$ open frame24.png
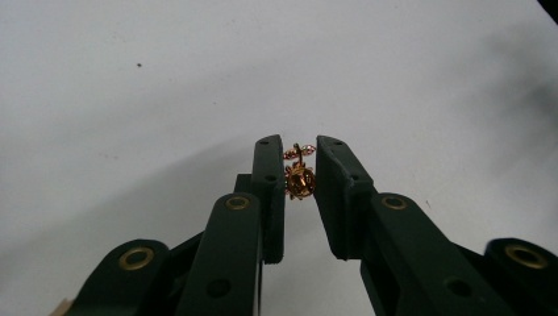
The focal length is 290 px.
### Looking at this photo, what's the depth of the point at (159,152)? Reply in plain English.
Roughly 5.1 inches from the viewpoint.

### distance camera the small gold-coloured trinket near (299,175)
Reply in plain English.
I'd say 4.0 inches.

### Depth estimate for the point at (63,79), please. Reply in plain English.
Around 5.0 inches.

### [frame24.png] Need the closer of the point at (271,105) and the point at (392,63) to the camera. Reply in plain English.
That's the point at (271,105).

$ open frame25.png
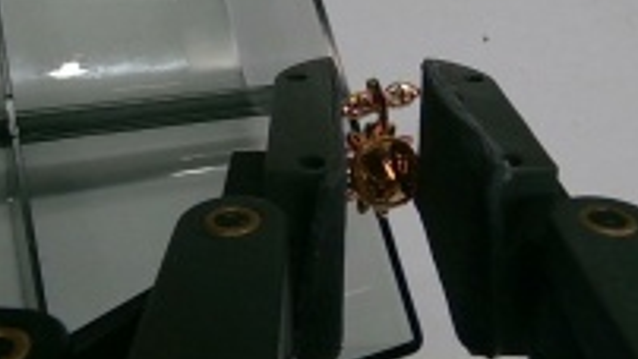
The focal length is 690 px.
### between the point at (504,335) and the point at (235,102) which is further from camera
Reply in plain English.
My answer is the point at (235,102).

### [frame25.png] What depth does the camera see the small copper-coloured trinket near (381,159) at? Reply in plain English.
Around 4.1 inches.

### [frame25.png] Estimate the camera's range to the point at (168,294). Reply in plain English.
Estimated at 2.6 inches.

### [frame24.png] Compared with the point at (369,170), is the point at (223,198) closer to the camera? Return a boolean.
True

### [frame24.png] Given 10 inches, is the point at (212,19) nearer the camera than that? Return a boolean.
True

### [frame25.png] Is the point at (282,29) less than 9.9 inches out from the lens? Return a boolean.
True

